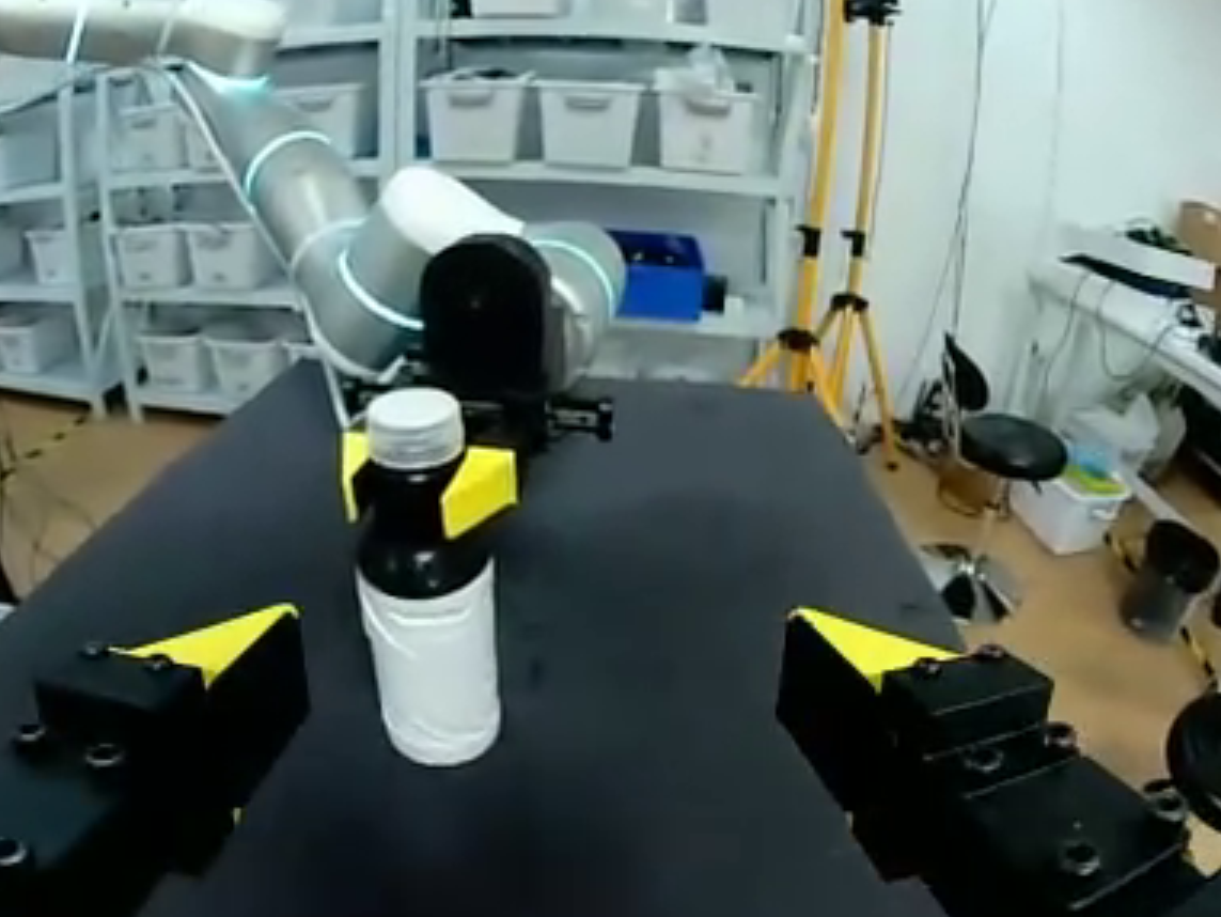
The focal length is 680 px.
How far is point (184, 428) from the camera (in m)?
2.24
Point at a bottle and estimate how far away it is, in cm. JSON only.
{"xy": [424, 585], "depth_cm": 27.4}
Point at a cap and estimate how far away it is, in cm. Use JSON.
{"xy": [411, 424], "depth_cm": 26.4}
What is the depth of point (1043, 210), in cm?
208.8
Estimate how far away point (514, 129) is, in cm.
177.6
